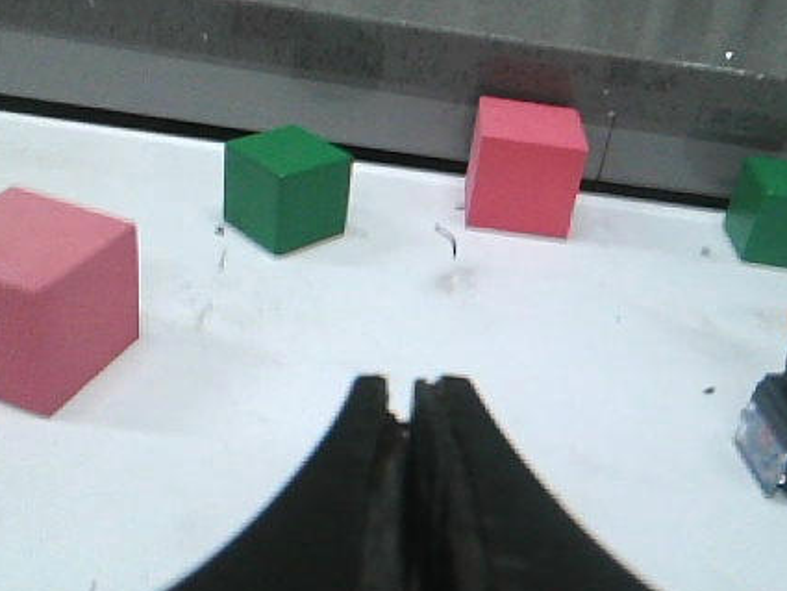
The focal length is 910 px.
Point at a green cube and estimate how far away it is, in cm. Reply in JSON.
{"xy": [286, 178], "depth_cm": 44.2}
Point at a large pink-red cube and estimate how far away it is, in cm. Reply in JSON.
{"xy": [23, 302], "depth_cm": 31.7}
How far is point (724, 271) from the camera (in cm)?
51.5
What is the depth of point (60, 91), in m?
0.573
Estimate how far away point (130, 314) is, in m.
0.375
